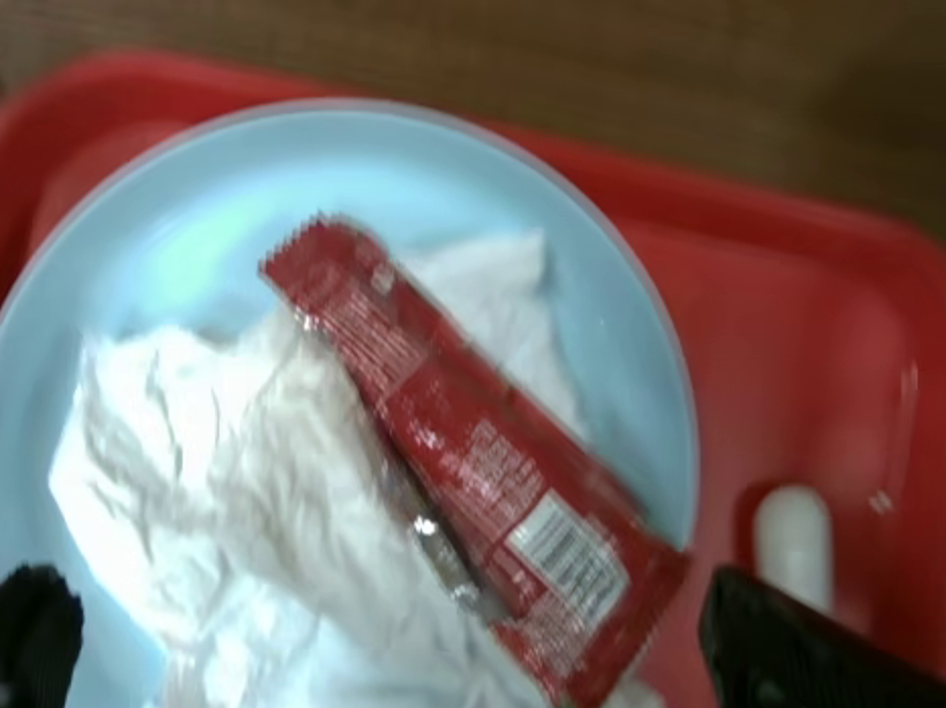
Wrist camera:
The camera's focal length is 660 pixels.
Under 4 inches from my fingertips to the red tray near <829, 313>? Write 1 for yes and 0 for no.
0
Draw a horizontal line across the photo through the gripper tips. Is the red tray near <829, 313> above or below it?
above
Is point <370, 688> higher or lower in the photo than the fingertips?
lower
